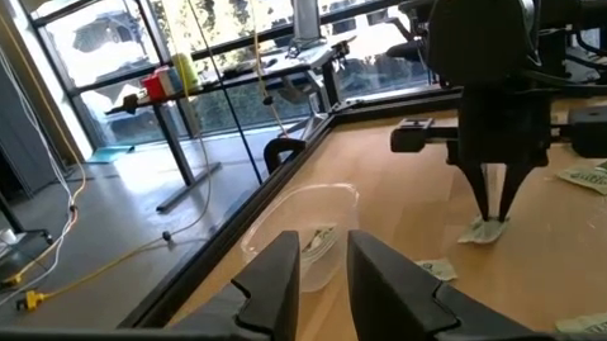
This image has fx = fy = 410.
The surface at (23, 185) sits 355.7cm from the camera.
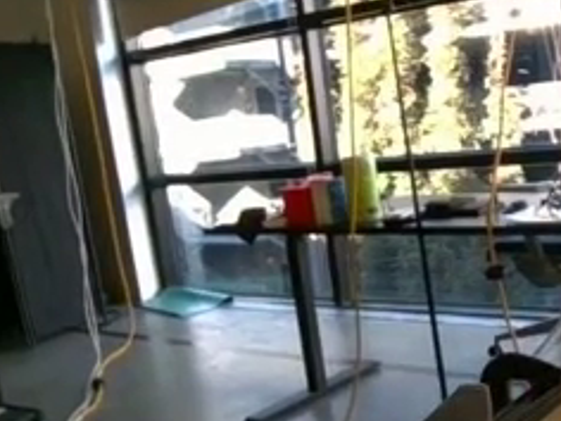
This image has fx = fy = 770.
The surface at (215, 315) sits 452.0cm from the camera.
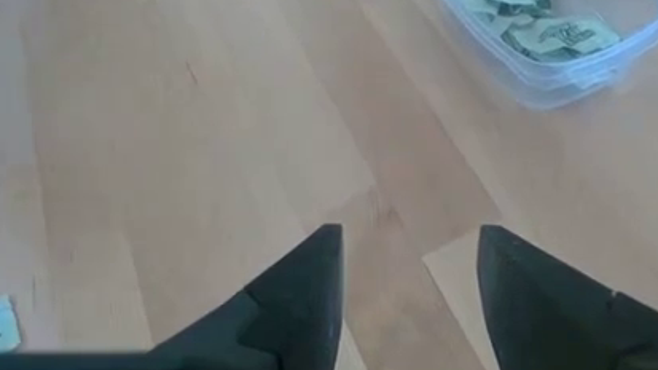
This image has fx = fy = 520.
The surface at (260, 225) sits 28.0cm from the camera.
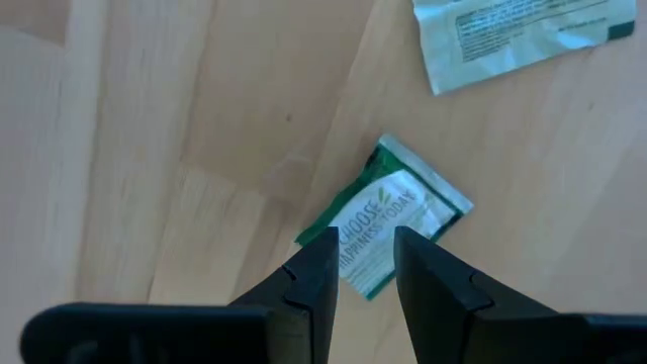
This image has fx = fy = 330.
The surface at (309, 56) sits 11.7cm from the camera.
